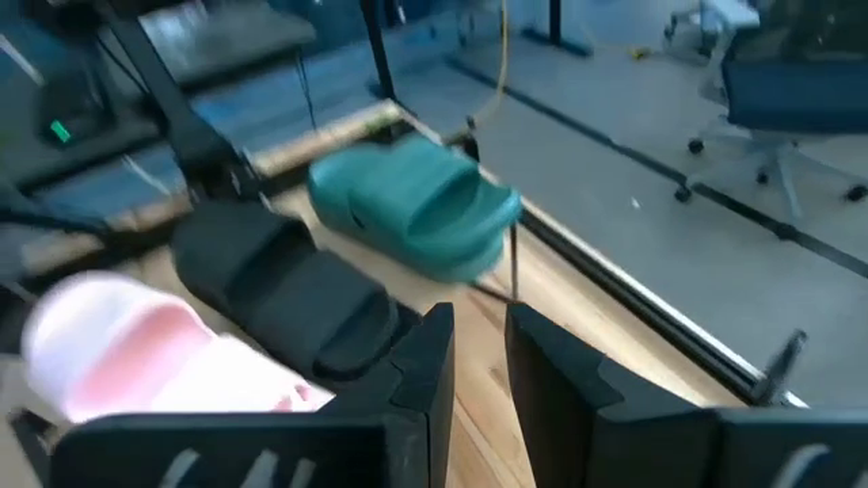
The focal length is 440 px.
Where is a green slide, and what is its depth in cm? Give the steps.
Pixel: (404, 197)
Endpoints: (385, 252), (439, 145)
Size in pixels = sqrt((439 - 385)^2 + (252 - 145)^2) = 120 px
Actual size ≈ 11.1 cm
Depth = focal length * actual size / size in pixels = 440 * 11.1 / 120 = 40.7 cm
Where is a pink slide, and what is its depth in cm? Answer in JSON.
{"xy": [125, 354], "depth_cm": 30.7}
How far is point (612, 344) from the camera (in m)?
0.508
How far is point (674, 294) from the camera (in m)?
1.596
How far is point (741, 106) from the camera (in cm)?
150.7
